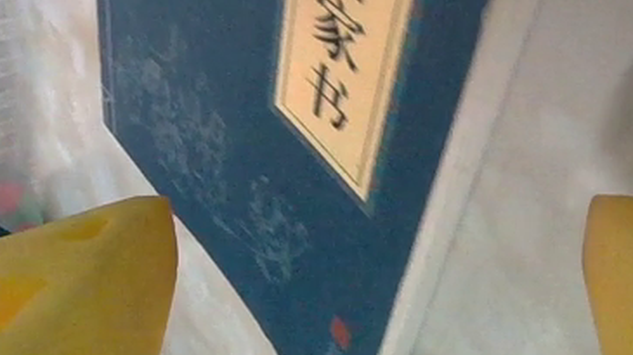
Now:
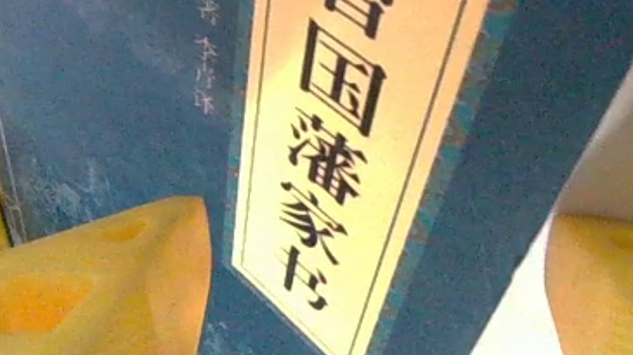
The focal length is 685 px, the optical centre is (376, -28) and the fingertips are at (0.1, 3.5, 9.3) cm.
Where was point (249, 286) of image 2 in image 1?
[286, 124]
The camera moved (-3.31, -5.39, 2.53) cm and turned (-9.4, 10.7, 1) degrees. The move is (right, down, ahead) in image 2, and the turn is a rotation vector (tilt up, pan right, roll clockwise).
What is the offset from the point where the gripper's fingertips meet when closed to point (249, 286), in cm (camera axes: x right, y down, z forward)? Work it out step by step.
In image 1: (286, 124)
Lens distortion: small
Corrected for the turn = (286, 124) rotated by (9.4, -10.7, -1) degrees = (156, 16)
Shift in y = 16 - 286 = -270 px
Pixels from centre = 16 - (-28) = 44 px
Depth = (focal length * move down - pixels from centre * move ahead) / shift = (685 * (-5.39) - 44 * 2.53) / (-270) = (-3692.15 - 111.32) / (-270) = -3803.47 / (-270) = 14.1 cm
Right of the camera = (x - centre x) * depth / focal length = (249 - 376) * 14.1 / 685 = -2.6 cm
Down from the camera = (y - centre y) * depth / focal length = (286 - (-28)) * 14.1 / 685 = 6.5 cm
Offset = (right, down, depth) - fingertips = (-2.6, 6.5, 14.1) - (0.1, 3.5, 9.3) = (-2.7, 3.0, 4.8) cm
Between the fingers? no
